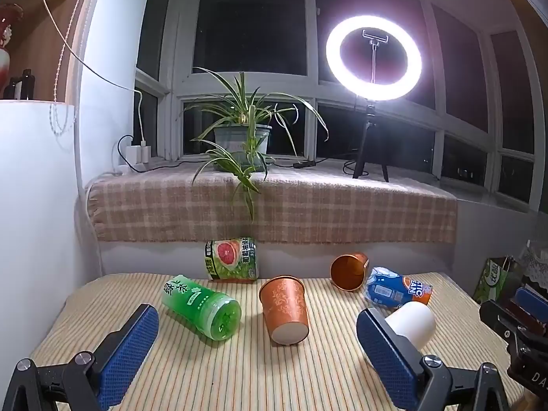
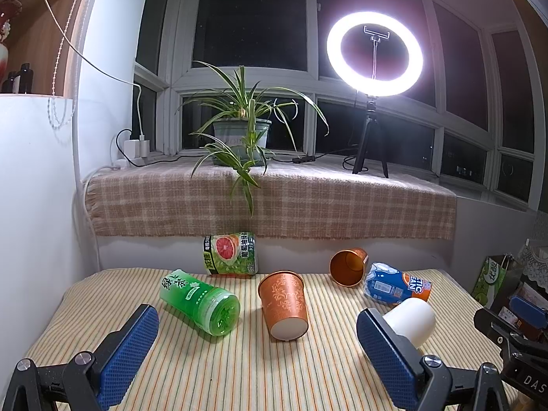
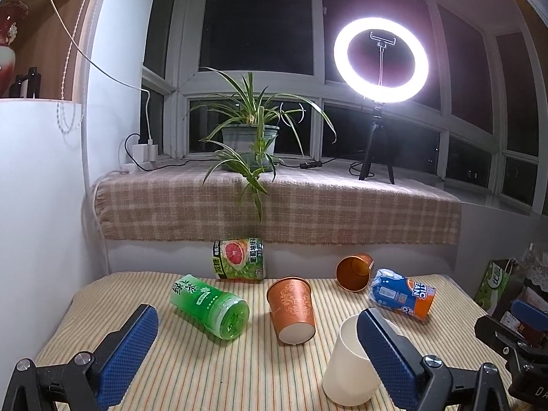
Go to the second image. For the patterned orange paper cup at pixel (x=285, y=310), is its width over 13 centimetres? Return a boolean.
false

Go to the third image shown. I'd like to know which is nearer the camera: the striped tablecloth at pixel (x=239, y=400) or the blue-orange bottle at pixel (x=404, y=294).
the striped tablecloth

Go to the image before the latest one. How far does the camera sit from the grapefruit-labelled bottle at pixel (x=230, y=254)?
approx. 43.0 centimetres

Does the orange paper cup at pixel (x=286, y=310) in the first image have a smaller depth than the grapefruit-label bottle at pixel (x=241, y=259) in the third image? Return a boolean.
true

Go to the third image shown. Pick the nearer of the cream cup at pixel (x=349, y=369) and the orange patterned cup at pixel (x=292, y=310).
the cream cup

